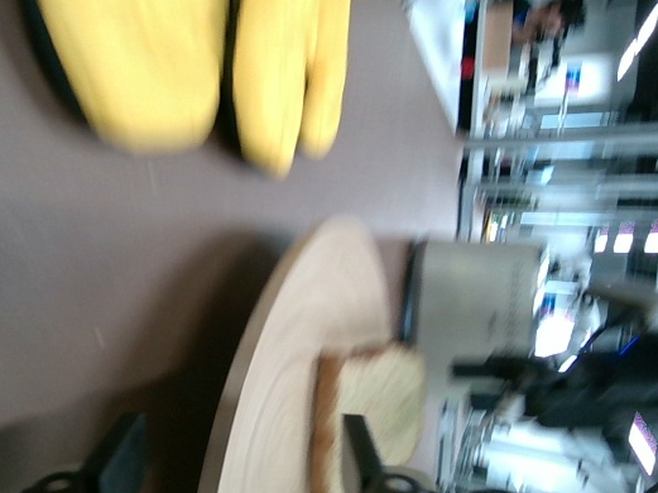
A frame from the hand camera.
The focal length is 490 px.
Operator: For the next grasp on the bread at 376,383, shift left or shift right?
Robot: Right
Operator: find the forward offset of the bread at 376,383 from the fingertips along the gripper's pointing direction
No need to be exact.
Robot: 0.22 m
